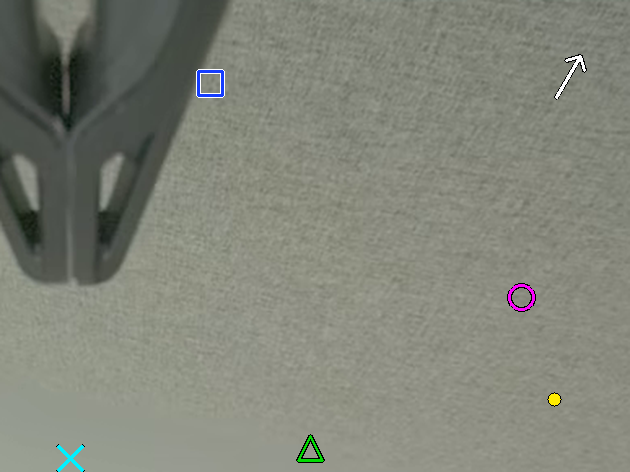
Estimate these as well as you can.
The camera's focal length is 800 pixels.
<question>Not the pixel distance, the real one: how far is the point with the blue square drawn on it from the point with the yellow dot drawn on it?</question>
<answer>Roughly 0.202 metres</answer>
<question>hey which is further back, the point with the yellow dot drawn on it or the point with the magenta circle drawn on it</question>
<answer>The point with the yellow dot drawn on it</answer>
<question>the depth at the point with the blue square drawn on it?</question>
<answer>Roughly 0.230 metres</answer>
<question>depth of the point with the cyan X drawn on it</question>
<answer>Roughly 0.704 metres</answer>
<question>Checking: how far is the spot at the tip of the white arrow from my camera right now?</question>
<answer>Roughly 0.223 metres</answer>
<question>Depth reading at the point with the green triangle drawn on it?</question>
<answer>Roughly 0.440 metres</answer>
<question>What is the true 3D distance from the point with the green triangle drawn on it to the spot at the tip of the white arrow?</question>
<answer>Roughly 0.274 metres</answer>
